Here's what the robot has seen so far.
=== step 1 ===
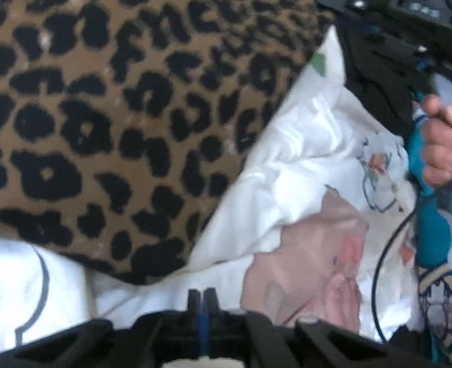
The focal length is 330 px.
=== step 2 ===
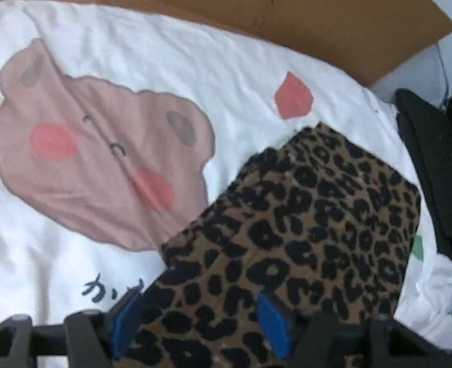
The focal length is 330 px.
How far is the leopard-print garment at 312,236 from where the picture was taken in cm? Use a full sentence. From the lens, the leopard-print garment at 312,236 is about 22.9 centimeters away.
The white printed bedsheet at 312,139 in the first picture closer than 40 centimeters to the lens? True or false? True
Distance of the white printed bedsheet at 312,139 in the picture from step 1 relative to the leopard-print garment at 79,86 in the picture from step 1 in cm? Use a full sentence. The Euclidean distance from the leopard-print garment at 79,86 in the picture from step 1 to the white printed bedsheet at 312,139 in the picture from step 1 measures 20.6 centimeters.
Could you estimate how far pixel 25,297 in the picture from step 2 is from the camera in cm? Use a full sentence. The camera is separated from pixel 25,297 in the picture from step 2 by 15.1 centimeters.
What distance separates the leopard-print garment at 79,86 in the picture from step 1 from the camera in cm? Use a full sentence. The distance from the camera to the leopard-print garment at 79,86 in the picture from step 1 is 13.3 centimeters.
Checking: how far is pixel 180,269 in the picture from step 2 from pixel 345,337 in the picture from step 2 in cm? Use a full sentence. Pixel 345,337 in the picture from step 2 lies at a distance from pixel 180,269 in the picture from step 2 of about 12.0 centimeters.
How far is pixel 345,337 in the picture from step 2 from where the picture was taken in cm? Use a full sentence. Pixel 345,337 in the picture from step 2 is at a depth of 7.9 centimeters.
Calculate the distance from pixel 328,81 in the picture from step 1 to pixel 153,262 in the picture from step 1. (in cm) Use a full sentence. Going straight from pixel 328,81 in the picture from step 1 to pixel 153,262 in the picture from step 1 covers 25.7 centimeters.
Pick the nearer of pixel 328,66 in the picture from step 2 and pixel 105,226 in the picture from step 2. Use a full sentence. From the camera's viewpoint, the closer of pixel 328,66 in the picture from step 2 and pixel 105,226 in the picture from step 2 is pixel 105,226 in the picture from step 2.
